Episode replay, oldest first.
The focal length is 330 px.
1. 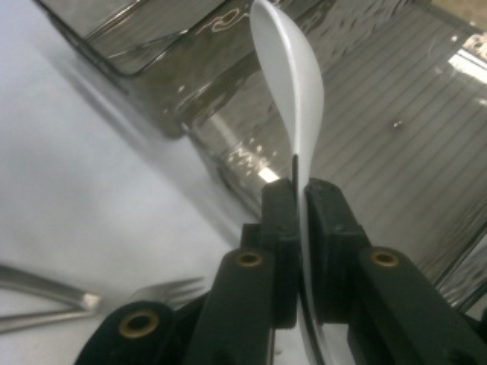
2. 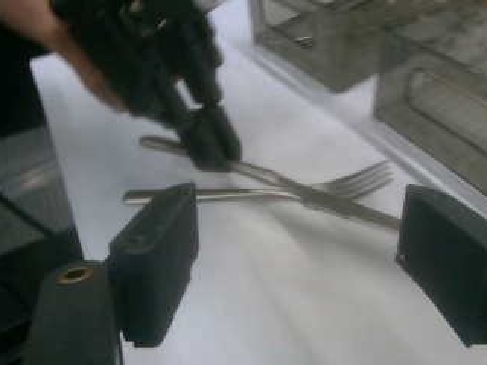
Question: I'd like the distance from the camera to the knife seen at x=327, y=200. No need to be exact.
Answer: The z-distance from the camera to the knife seen at x=327, y=200 is 224mm.

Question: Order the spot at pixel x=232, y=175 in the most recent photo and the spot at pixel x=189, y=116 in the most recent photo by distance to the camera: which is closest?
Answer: Of the spot at pixel x=189, y=116 in the most recent photo and the spot at pixel x=232, y=175 in the most recent photo, the one nearer the lens is the spot at pixel x=189, y=116 in the most recent photo.

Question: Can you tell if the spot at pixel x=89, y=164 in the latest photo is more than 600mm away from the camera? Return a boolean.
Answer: false

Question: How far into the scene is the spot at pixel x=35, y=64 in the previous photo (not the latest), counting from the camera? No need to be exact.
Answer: The range from the camera to the spot at pixel x=35, y=64 in the previous photo (not the latest) is 320mm.

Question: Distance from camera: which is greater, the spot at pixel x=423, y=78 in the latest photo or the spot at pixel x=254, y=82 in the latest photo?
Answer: Ranking the spot at pixel x=423, y=78 in the latest photo and the spot at pixel x=254, y=82 in the latest photo by depth, the farther comes out as the spot at pixel x=254, y=82 in the latest photo.

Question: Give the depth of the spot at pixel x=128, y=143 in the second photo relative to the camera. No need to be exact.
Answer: The depth at the spot at pixel x=128, y=143 in the second photo is 297mm.

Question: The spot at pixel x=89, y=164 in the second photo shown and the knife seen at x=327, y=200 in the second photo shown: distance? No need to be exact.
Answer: Measured point to point, the spot at pixel x=89, y=164 in the second photo shown and the knife seen at x=327, y=200 in the second photo shown are 199mm apart.

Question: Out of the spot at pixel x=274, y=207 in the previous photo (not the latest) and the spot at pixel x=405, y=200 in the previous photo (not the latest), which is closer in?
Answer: Looking at the spot at pixel x=274, y=207 in the previous photo (not the latest) and the spot at pixel x=405, y=200 in the previous photo (not the latest), the camera sits closer to the spot at pixel x=274, y=207 in the previous photo (not the latest).

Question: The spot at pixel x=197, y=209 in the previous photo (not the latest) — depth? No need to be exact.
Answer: The depth at the spot at pixel x=197, y=209 in the previous photo (not the latest) is 242mm.

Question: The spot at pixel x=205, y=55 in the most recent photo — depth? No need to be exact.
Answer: The spot at pixel x=205, y=55 in the most recent photo has a depth from the camera of 206mm.

